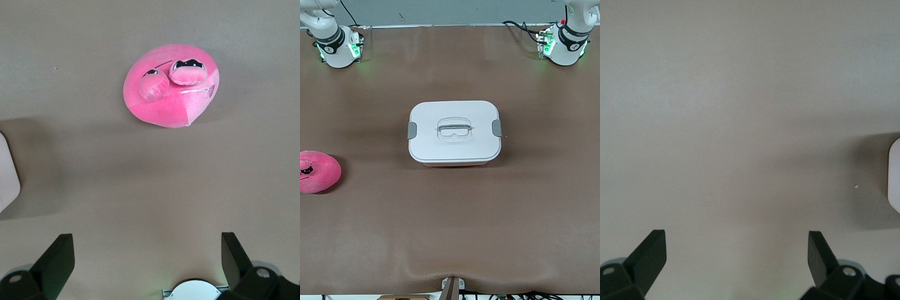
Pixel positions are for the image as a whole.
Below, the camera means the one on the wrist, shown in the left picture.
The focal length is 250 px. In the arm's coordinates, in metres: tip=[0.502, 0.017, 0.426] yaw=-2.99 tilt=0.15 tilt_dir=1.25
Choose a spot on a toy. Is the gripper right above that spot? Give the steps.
Toy: at (170, 86)
Going straight down, the gripper lands at: (170, 125)
Offset right in the picture: about 0.007 m
Offset up in the picture: about 0.090 m
Picture right, in the arm's axes = (cos(yaw), sin(yaw)) = (cos(-2.99), sin(-2.99)) = (-0.989, -0.151)
Picture up, in the arm's axes = (-sin(yaw), cos(yaw)) = (0.151, -0.989)
Move = offset right * picture right + offset up * picture up = 0.007 * (-0.989, -0.151) + 0.090 * (0.151, -0.989) = (0.007, -0.090) m
New position = tip + move = (0.502, 0.017) + (0.007, -0.090) = (0.509, -0.073) m
Distance to move = sqrt(0.007^2 + (-0.090)^2) = 0.090 m
Lined up (within 0.02 m)? 0.090 >= 0.02, so no
